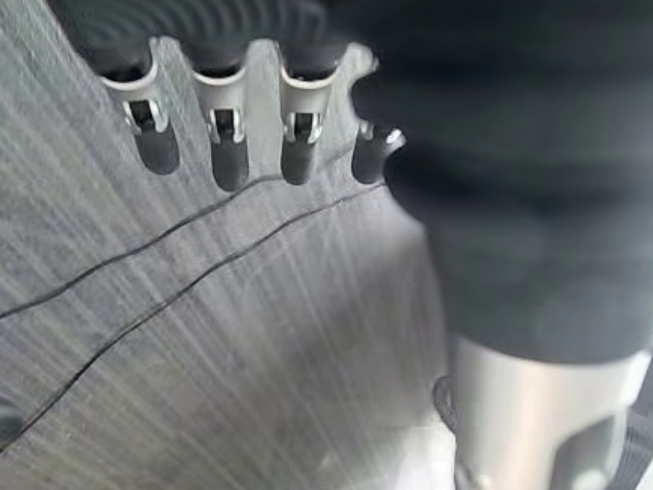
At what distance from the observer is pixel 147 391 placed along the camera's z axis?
880 millimetres

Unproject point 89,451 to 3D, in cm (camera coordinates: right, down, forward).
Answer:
(-44.2, 38.6, 82.8)

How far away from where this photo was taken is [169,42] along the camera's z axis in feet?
2.333

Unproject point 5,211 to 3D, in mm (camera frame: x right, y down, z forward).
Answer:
(-434, -45, 620)

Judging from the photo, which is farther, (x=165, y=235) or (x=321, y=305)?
(x=321, y=305)

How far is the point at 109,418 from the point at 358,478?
1.187 metres

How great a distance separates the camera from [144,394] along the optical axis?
0.877 meters

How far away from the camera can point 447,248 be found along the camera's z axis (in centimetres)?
7.1

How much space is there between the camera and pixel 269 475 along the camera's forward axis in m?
1.294

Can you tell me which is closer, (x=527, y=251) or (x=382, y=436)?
(x=527, y=251)

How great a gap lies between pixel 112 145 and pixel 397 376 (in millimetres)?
1307

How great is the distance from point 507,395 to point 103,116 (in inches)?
28.65

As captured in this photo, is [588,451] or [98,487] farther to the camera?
[98,487]

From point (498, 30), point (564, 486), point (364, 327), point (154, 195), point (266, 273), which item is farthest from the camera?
point (364, 327)

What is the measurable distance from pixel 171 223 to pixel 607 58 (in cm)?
81.4

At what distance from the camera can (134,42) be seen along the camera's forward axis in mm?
86

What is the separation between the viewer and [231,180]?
18.0 cm

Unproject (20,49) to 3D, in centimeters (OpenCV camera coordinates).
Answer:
(-37.6, -24.0, 58.1)

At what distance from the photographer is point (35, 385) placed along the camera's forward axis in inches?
28.30

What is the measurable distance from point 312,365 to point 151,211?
0.678m

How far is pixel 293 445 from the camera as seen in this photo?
1335 mm

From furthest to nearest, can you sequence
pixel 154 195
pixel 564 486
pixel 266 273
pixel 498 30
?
pixel 266 273 > pixel 154 195 > pixel 564 486 > pixel 498 30

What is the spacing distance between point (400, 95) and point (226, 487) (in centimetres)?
131.0
